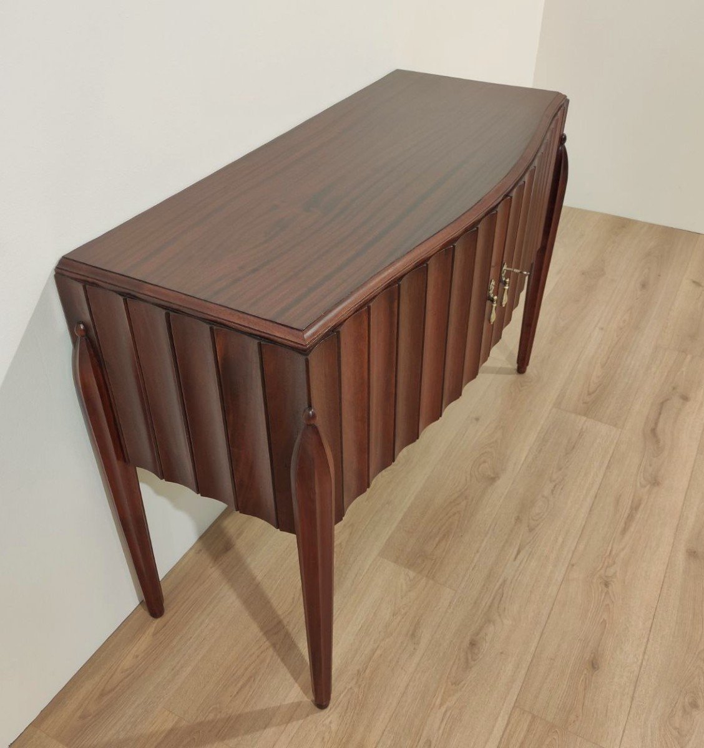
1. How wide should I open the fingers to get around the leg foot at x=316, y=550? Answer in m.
It measures about 0.066 m.
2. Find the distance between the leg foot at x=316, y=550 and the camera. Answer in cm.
205.6 cm or so.
